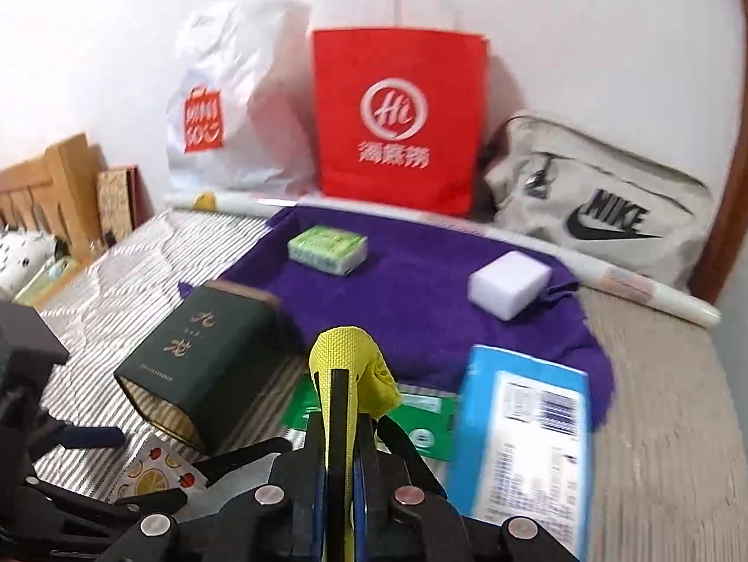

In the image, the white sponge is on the right.
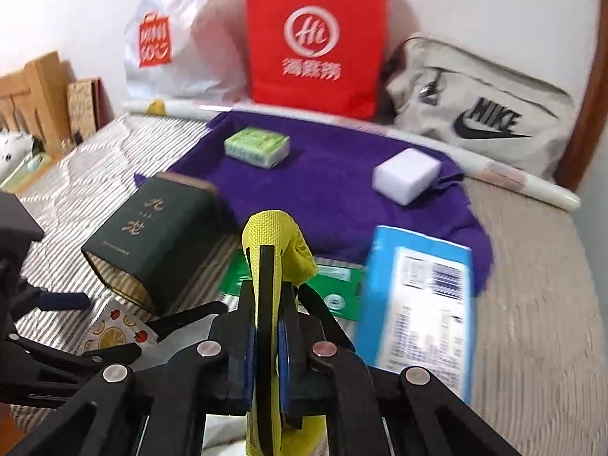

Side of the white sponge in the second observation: right.
